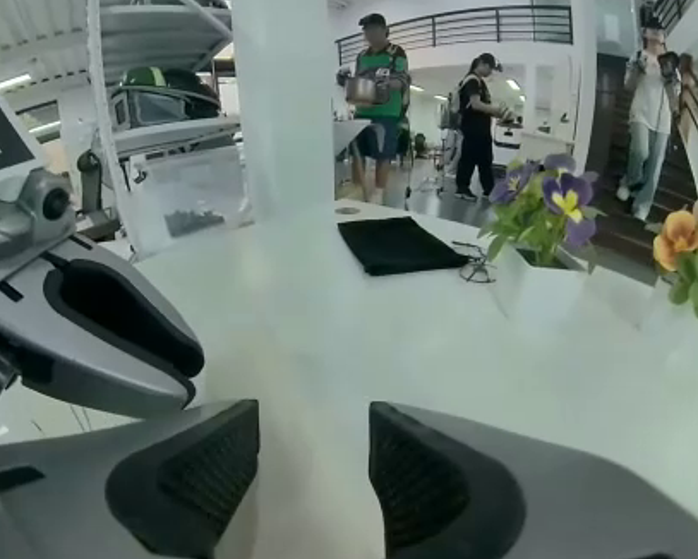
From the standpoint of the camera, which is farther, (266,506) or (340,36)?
(340,36)

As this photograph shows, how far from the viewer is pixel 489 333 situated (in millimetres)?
227

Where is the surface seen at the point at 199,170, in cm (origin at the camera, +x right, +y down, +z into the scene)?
(-53.4, -40.1, 80.7)

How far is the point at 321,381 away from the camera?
0.599 ft

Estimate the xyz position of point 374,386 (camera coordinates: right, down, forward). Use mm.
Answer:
(19, 77, 180)

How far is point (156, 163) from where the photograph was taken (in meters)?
0.70

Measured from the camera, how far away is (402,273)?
323 mm

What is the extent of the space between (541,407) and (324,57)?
3.279 feet

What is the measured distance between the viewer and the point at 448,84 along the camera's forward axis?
4.75 meters

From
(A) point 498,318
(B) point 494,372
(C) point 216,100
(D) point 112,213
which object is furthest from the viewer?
(D) point 112,213

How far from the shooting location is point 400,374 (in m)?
0.19

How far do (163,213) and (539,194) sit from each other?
3.445 feet

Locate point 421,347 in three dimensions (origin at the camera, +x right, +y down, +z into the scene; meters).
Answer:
(0.061, 0.057, 0.214)

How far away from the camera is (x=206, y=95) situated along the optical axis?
2.460ft

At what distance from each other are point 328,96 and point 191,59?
0.95 metres

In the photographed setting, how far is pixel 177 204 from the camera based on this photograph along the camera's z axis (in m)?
0.82

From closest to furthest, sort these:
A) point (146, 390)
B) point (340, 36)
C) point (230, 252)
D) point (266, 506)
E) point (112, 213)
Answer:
point (146, 390) → point (266, 506) → point (230, 252) → point (112, 213) → point (340, 36)

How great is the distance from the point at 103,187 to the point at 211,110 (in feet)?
5.73

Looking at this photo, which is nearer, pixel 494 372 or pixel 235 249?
pixel 494 372

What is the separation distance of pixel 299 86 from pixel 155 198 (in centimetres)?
63.0

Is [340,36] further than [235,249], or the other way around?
[340,36]

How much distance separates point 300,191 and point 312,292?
67.3 centimetres

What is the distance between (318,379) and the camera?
7.24 inches
